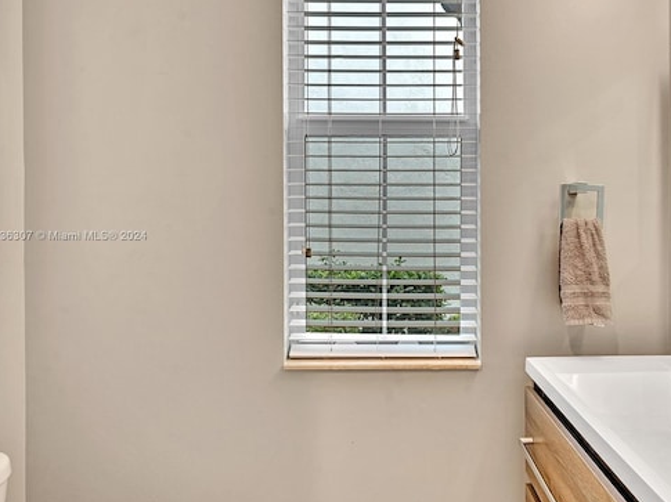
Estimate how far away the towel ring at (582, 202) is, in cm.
162.3
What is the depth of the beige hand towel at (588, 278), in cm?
156.1
